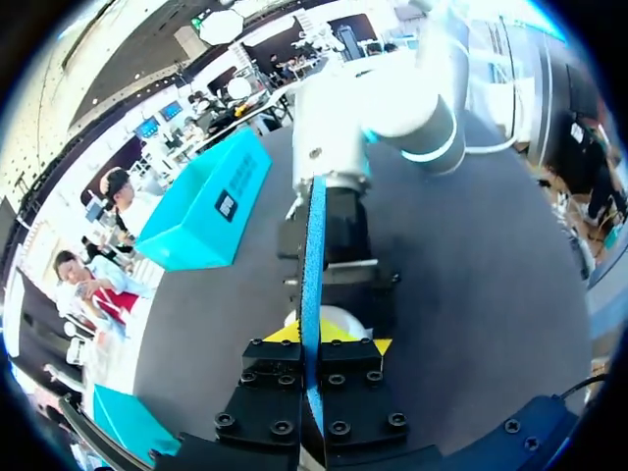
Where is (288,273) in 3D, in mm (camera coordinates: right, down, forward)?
(-38, 54, 335)

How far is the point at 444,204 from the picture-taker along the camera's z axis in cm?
28.4

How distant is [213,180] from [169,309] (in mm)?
338

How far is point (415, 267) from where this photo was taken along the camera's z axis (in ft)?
0.832

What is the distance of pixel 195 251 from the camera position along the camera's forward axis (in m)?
0.373

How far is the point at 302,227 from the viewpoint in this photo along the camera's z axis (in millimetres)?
189

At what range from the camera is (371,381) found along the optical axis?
0.204 ft

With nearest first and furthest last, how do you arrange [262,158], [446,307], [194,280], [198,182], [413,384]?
1. [413,384]
2. [446,307]
3. [194,280]
4. [262,158]
5. [198,182]

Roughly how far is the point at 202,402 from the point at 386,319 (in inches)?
13.23

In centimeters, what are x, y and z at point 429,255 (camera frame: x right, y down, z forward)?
(16.1, 2.1, 25.3)

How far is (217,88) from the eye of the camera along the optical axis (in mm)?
4614

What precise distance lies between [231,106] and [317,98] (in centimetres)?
231.7

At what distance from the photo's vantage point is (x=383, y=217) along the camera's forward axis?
12.71 inches

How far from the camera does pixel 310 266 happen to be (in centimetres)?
9.2

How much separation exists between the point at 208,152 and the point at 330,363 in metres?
0.704

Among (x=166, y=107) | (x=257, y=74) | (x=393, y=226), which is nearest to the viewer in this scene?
(x=393, y=226)

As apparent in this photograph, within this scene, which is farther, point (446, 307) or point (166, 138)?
point (166, 138)

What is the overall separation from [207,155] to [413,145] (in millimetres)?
632

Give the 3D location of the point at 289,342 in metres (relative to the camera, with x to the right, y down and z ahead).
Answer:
(-0.010, 0.046, 0.084)

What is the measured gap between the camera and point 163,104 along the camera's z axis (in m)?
4.287

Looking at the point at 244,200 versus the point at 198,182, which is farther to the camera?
the point at 198,182

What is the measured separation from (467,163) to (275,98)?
191.2cm

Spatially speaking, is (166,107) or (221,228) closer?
(221,228)
